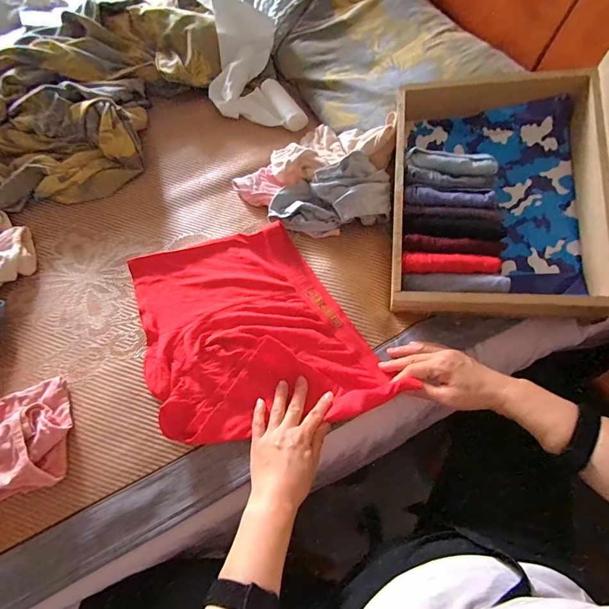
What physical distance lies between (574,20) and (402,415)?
75.6 cm

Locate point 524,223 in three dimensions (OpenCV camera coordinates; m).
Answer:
(0.350, -0.129, 0.576)

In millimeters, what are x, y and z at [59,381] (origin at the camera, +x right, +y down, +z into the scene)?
(-344, 109, 509)

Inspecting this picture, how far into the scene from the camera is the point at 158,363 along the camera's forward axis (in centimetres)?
50.7

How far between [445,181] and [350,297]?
229 millimetres

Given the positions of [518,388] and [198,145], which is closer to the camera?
[518,388]

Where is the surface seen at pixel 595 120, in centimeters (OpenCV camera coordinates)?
(42.7, -26.9, 52.9)

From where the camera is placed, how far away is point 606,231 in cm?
49.5

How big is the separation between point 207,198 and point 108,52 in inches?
15.75

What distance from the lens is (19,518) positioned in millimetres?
425

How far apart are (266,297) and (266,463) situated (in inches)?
9.41

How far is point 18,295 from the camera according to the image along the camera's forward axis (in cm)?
60.3

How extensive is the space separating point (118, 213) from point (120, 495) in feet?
1.56

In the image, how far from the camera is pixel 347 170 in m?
0.60

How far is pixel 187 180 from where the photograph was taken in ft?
2.29

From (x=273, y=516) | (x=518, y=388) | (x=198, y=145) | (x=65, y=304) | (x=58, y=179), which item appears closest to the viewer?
(x=273, y=516)

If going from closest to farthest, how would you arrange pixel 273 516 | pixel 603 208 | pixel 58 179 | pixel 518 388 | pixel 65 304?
pixel 273 516 → pixel 518 388 → pixel 603 208 → pixel 65 304 → pixel 58 179

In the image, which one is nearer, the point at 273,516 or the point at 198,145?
the point at 273,516

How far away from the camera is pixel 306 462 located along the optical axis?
42.7cm

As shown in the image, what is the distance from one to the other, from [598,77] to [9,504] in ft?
3.18

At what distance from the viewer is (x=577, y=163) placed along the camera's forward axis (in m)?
0.57

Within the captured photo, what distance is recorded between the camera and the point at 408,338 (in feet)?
1.79

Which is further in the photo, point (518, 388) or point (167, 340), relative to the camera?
point (167, 340)
